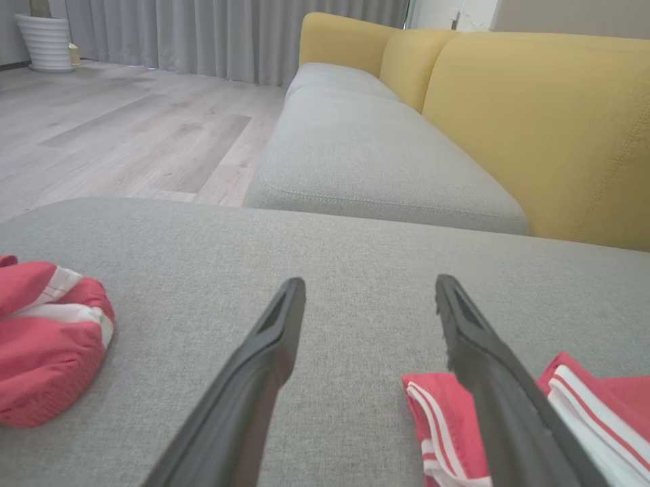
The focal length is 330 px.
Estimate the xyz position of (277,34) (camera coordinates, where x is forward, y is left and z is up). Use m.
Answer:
(3.286, 0.446, 1.998)

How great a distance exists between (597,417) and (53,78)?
3387 millimetres

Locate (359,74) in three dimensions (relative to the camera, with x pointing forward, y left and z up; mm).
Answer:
(2243, -238, 1135)

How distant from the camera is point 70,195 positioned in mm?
1157

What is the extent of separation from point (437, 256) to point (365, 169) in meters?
0.327

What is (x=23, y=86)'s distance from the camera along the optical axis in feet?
7.447

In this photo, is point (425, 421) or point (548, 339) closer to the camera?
point (425, 421)

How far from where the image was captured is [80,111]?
76.84 inches

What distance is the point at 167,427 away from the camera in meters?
0.186

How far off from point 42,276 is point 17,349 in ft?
0.141

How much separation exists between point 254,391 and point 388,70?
250.8 centimetres

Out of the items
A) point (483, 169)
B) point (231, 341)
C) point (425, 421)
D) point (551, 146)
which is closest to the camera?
point (425, 421)

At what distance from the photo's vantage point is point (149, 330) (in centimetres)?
24.1

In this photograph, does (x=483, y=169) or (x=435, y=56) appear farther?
(x=435, y=56)

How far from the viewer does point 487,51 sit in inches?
38.35

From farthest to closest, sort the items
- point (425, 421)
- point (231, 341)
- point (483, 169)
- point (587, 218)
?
point (483, 169) → point (587, 218) → point (231, 341) → point (425, 421)

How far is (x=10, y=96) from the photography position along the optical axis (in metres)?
2.052

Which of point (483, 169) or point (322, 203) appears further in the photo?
point (483, 169)

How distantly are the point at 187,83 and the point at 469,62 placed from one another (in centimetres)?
264.9

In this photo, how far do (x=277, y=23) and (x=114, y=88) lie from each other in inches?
63.10

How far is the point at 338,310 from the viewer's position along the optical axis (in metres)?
0.269

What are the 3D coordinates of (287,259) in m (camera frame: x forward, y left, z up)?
(0.327, 0.035, -0.016)

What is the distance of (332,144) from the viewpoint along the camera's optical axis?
72.4 centimetres
